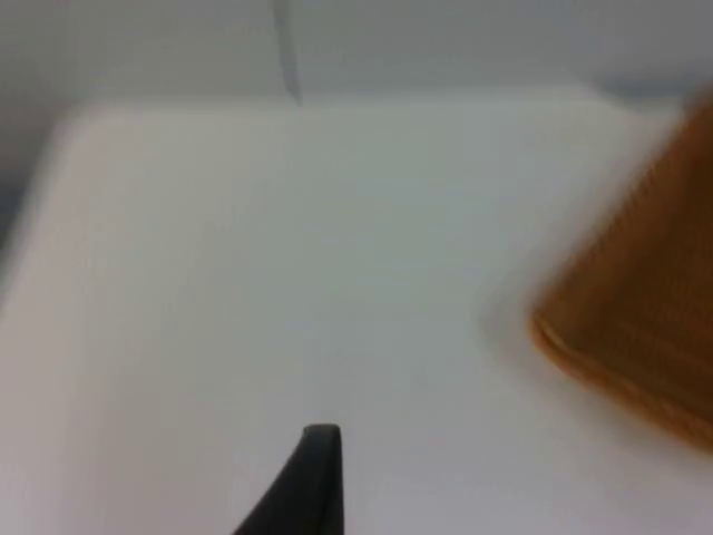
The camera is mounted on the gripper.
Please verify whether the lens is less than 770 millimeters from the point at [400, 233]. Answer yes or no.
yes
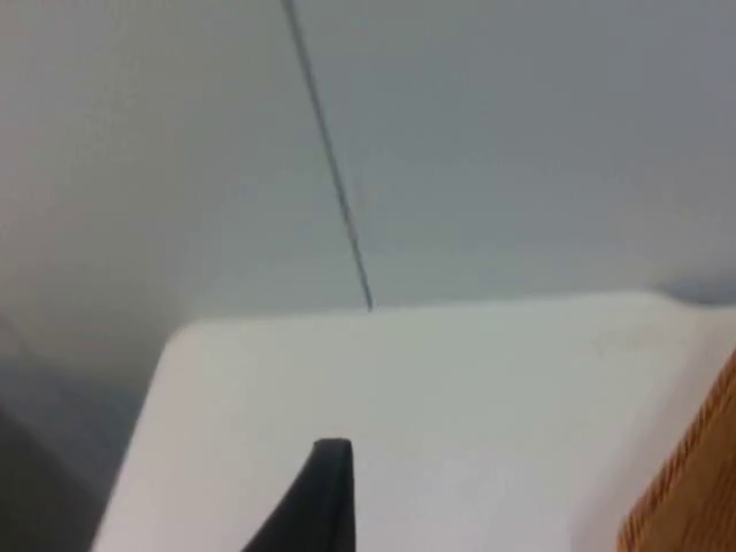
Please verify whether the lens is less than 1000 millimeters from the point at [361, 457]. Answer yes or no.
yes
